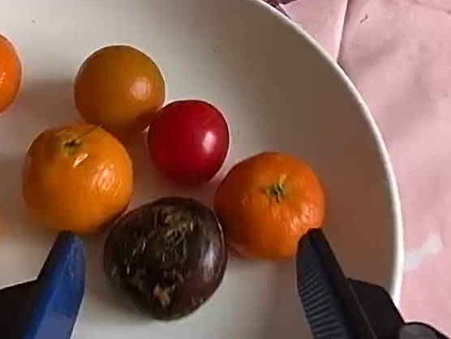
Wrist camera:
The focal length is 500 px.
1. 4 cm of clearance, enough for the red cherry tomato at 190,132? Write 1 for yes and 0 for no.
1
